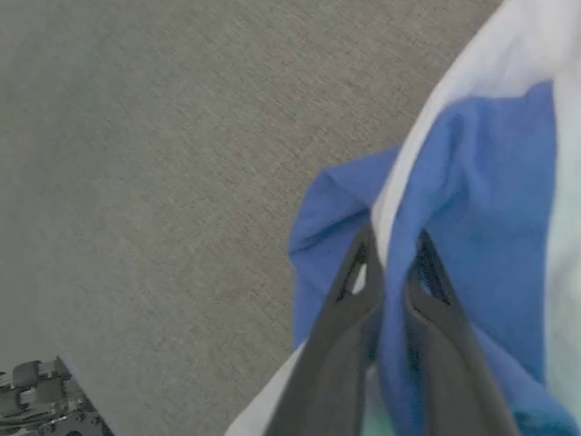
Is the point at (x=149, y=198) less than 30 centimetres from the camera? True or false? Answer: true
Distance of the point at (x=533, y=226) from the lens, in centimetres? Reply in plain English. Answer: The estimated depth of the point at (x=533, y=226) from the camera is 11.7 centimetres.
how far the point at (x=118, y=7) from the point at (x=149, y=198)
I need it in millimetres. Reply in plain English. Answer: As the crow flies, the point at (x=118, y=7) to the point at (x=149, y=198) is 110 millimetres.
